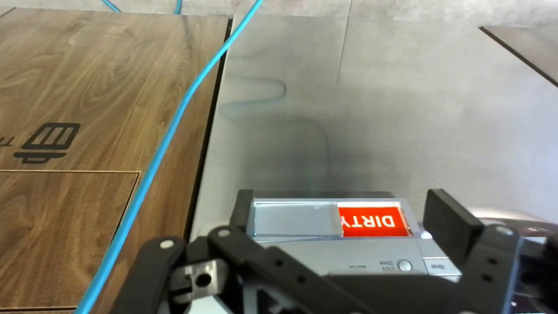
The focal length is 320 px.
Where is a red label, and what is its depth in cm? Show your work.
Location: (367, 221)
Endpoints: (341, 222), (404, 221)
Apparent size = sqrt((404 - 341)^2 + (222 - 221)^2) = 63 px
Actual size: about 6.2 cm
Distance = focal length * actual size / apparent size = 320 * 6.2 / 63 = 31.5 cm
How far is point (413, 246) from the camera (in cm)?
28.0
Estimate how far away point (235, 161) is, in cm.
36.8
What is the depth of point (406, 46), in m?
0.654
